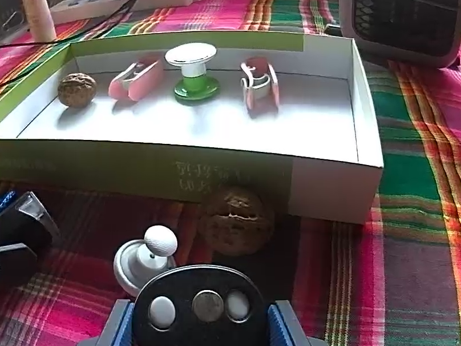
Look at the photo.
Q1. Which word wrongly describes where the walnut is relative to the silver-white knob, right or left?
A1. left

Q2. Seen through the back of a slide of this image, which side holds the silver-white knob, left or right?
A2. right

